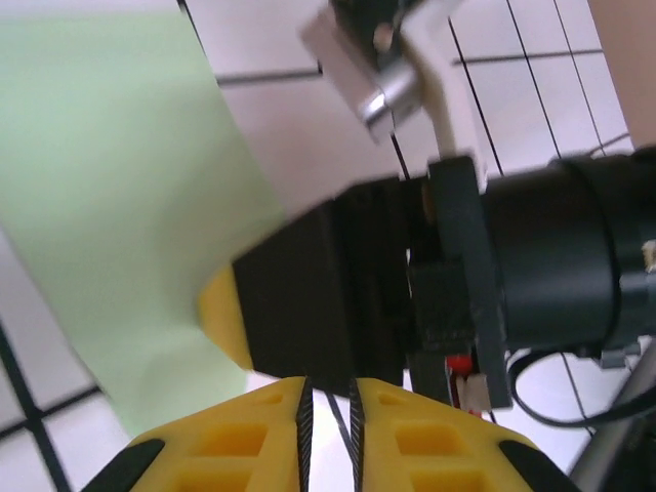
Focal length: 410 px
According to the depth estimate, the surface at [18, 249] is 13 cm from the camera.
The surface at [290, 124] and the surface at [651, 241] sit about 15 cm from each other.
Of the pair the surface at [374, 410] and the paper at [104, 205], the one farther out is the paper at [104, 205].
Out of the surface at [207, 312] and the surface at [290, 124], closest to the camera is the surface at [207, 312].
